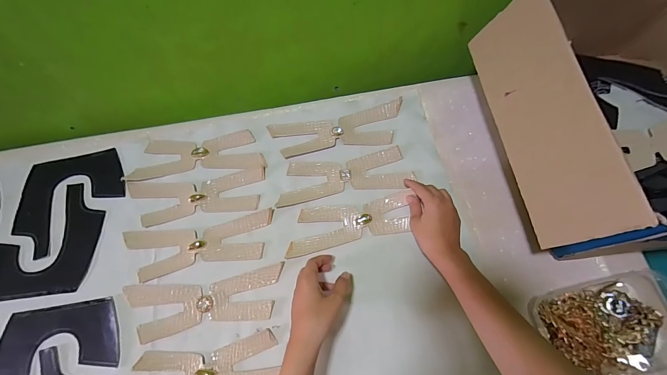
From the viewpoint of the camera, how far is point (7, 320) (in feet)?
1.534

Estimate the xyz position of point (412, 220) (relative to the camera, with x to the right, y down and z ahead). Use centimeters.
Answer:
(11.8, 4.9, 46.5)

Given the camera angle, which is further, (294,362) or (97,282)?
(97,282)

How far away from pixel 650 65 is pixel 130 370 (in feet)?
3.099

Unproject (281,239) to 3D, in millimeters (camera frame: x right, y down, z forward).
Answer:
(-82, 84, 499)

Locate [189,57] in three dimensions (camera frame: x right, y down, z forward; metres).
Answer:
(-0.234, -0.212, 0.511)

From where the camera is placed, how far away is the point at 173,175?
0.545m

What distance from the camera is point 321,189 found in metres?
0.529

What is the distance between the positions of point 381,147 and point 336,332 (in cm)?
30.5

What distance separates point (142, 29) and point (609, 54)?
2.609 ft

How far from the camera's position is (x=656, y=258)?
58.2 cm

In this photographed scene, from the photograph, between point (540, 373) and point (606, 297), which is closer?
point (540, 373)

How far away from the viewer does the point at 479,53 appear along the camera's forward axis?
1.611 ft

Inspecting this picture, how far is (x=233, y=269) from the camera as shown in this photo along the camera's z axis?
48.5cm

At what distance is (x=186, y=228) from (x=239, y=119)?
0.714ft

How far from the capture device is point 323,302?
0.382 meters

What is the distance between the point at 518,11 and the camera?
17.25 inches

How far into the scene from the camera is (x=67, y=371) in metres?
0.443

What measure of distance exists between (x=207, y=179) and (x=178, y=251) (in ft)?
0.412

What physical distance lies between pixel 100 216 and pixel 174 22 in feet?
1.105

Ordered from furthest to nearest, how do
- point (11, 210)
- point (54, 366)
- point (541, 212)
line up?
point (11, 210) → point (54, 366) → point (541, 212)

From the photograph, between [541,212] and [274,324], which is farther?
[274,324]

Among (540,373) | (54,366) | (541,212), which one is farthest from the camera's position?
(54,366)
